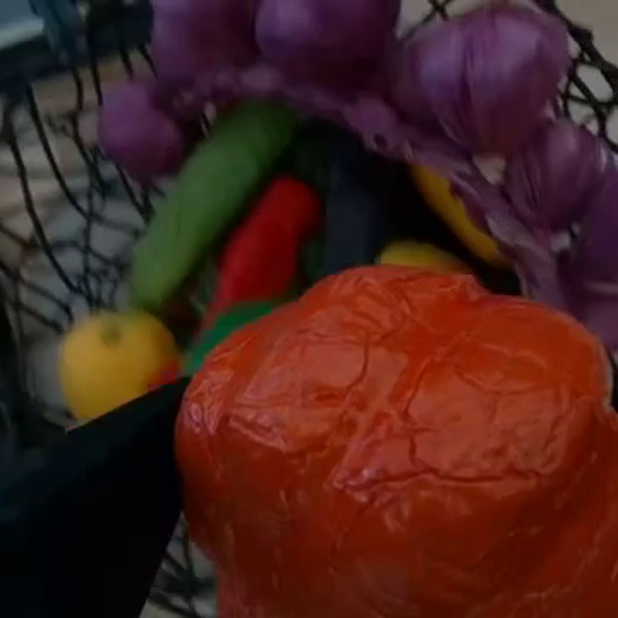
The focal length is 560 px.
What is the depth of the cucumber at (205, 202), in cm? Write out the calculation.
True size ≈ 3.3 cm
Endpoints: (176, 181), (233, 222)
Apparent size = sqrt((233 - 176)^2 + (222 - 181)^2) = 70 px
Depth = focal length * true size / apparent size = 560 * 3.3 / 70 = 26.4 cm
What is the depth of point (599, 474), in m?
0.075
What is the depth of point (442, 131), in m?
0.196
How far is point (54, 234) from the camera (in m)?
0.343
